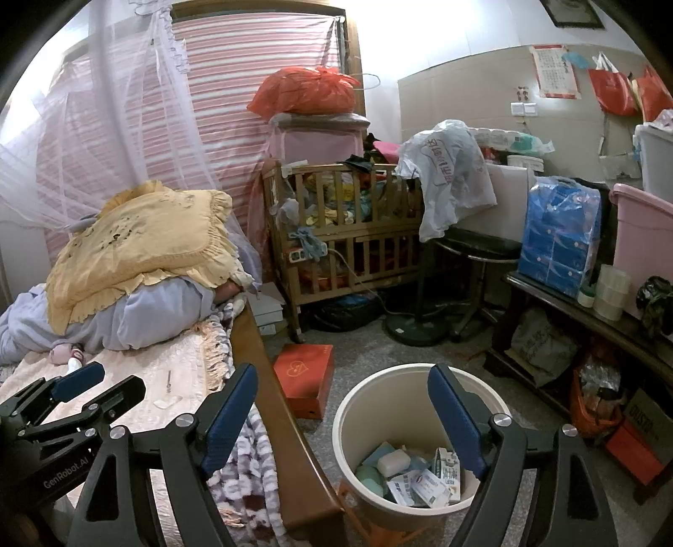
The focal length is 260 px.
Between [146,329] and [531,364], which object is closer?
[146,329]

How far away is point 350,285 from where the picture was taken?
1285mm

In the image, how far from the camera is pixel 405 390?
42.5 cm

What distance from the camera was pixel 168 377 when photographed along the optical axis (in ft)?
1.357

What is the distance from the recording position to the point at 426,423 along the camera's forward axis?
0.452 metres

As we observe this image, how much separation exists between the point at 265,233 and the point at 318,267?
1.870 feet

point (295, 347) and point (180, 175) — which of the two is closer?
point (180, 175)

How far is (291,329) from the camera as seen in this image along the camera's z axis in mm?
1277

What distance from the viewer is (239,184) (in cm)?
147.1

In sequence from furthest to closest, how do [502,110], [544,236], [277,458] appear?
[502,110]
[544,236]
[277,458]

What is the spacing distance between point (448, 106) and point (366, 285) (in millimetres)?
1427

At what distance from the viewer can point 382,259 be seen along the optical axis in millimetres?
1298

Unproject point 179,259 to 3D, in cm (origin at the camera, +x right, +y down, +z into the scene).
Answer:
(-36.8, -8.9, 51.5)

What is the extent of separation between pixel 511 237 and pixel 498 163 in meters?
0.373

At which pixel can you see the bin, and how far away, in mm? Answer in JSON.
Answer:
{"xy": [379, 403], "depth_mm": 415}

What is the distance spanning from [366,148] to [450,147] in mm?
823

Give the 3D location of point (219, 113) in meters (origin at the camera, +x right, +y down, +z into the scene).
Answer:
(-0.760, -1.179, 1.223)

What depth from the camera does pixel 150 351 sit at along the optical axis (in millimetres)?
490
